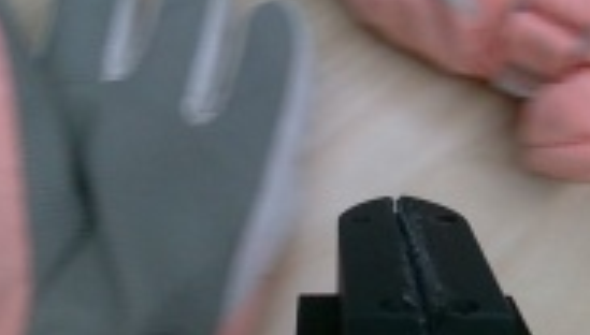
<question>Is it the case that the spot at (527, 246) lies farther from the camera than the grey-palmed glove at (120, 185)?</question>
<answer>Yep</answer>
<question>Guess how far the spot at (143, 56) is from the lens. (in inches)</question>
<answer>8.2</answer>
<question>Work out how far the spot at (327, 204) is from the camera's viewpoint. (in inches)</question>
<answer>8.5</answer>
